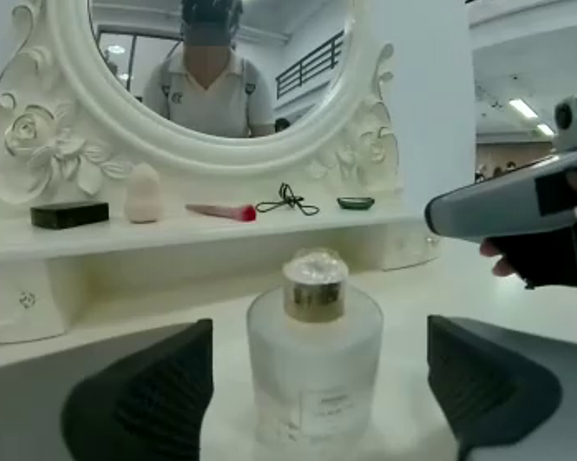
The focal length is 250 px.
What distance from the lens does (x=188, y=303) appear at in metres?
0.268

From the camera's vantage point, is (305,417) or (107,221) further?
(107,221)

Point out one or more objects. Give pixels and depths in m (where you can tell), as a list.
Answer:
- black box [71, 213]
- makeup brush [223, 209]: 0.265 m
- frosted glass bottle [314, 343]
- black cord [286, 206]
- green dish [356, 203]: 0.338 m
- ornate oval mirror [226, 5]

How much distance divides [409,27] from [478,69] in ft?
10.317

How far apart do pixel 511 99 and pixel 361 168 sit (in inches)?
174.51

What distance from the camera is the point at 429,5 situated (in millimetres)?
454

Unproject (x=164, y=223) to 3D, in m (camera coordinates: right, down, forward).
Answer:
(-0.125, -0.005, 0.243)

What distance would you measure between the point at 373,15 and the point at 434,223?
48.7 centimetres

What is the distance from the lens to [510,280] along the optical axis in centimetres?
27.8

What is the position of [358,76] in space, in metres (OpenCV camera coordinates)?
(0.118, -0.270, 0.374)

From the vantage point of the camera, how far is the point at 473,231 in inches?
4.39

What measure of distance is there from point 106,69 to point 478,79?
4101 millimetres

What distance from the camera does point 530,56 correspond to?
5.059 ft

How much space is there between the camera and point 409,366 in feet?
0.559

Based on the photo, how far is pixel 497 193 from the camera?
0.325ft

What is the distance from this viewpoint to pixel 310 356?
0.298 ft

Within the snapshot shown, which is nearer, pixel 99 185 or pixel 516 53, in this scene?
pixel 99 185

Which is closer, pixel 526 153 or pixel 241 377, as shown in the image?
pixel 241 377
